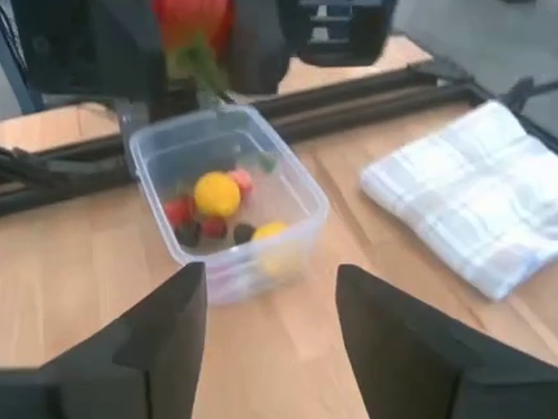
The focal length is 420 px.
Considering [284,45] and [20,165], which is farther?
[20,165]

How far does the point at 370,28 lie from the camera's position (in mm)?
179

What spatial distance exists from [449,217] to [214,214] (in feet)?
0.664

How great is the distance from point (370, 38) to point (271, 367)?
234 millimetres

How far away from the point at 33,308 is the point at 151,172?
0.158m

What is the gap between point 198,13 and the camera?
0.097 meters

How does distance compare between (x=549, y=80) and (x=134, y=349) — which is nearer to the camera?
(x=134, y=349)

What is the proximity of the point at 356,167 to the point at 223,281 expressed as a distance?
8.79 inches

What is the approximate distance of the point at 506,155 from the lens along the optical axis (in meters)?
0.417

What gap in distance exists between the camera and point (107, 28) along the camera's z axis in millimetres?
92

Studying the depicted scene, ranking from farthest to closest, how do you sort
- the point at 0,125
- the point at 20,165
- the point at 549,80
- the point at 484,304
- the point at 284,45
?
the point at 549,80
the point at 0,125
the point at 20,165
the point at 484,304
the point at 284,45

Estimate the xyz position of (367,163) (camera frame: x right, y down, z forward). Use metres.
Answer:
(0.095, -0.050, 0.477)

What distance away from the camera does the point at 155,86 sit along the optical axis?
0.282 ft

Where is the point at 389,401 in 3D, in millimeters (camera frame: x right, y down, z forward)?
(20, 35, 79)

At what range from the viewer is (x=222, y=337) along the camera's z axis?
33.0 centimetres

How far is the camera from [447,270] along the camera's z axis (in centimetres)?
37.8

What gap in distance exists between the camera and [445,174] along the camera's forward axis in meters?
0.404

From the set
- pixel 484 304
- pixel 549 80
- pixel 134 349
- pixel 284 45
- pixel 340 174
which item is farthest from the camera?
pixel 549 80

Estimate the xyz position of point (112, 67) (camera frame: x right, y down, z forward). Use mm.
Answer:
(-39, -34, 97)

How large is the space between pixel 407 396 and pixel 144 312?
4.8 cm

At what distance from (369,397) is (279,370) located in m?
0.239

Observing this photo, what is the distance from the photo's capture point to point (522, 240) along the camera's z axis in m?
0.356

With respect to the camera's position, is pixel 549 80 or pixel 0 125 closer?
pixel 0 125
